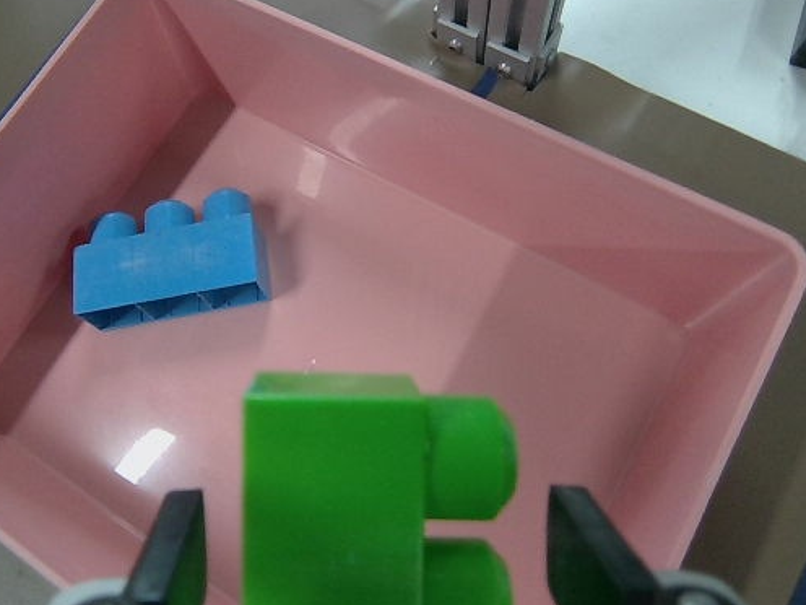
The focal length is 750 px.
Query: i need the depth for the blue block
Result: approx. 36.9 centimetres
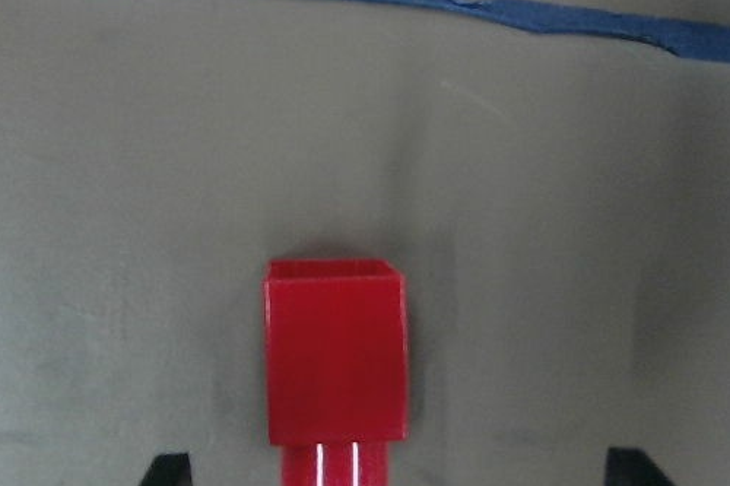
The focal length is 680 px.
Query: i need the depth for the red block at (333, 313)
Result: approx. 14.5 centimetres
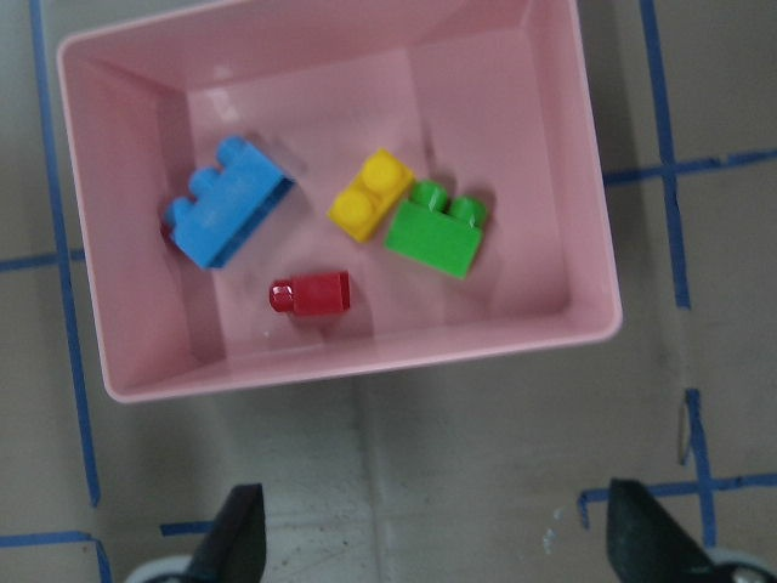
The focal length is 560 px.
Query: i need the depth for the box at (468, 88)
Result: approx. 41.5 centimetres
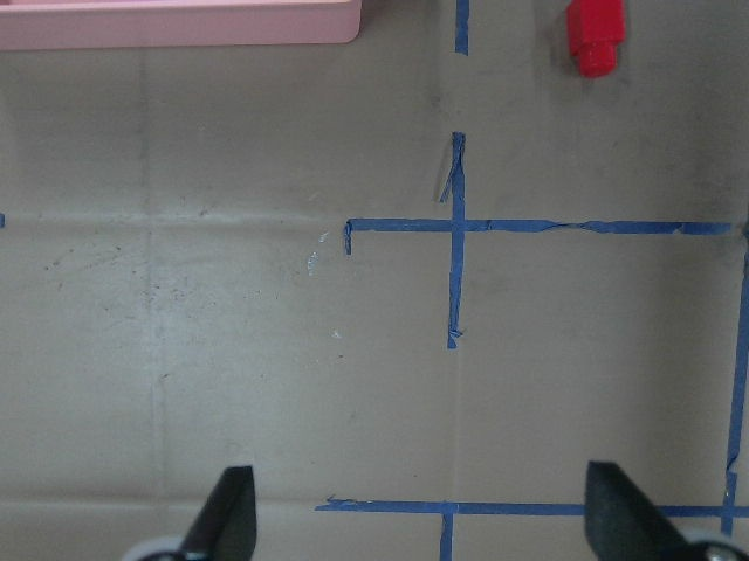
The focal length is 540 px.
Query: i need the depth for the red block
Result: approx. 38.9 centimetres
